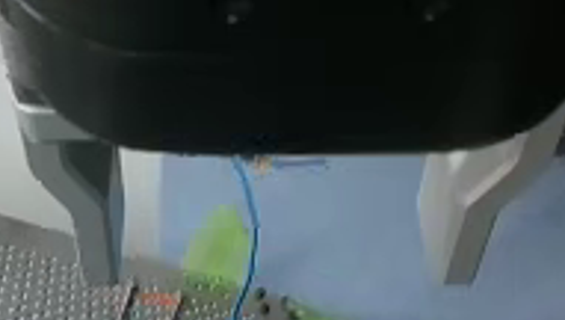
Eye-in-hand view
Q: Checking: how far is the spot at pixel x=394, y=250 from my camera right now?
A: 45.5 in.
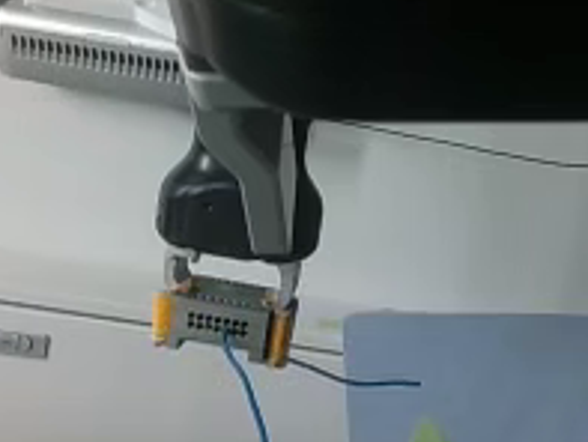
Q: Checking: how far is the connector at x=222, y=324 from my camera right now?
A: 16.7 in.
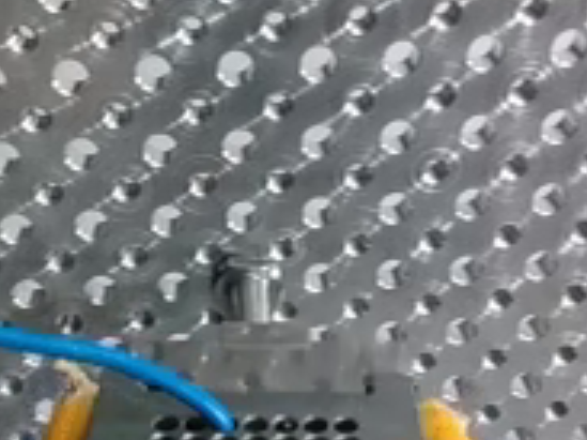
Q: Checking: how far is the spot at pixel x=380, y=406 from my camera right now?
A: 4.9 in.
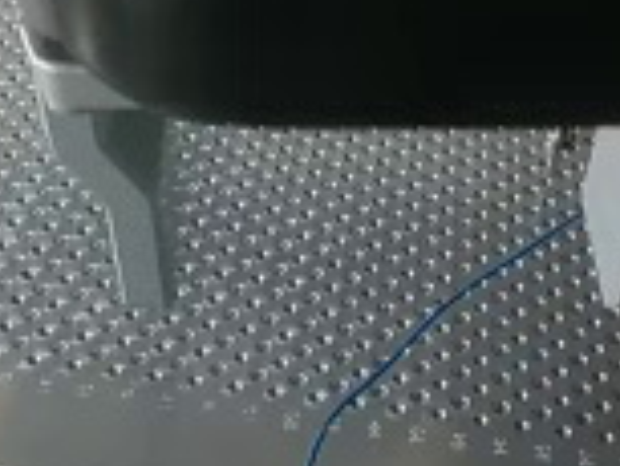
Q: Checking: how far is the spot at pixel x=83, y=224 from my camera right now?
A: 26.8 in.
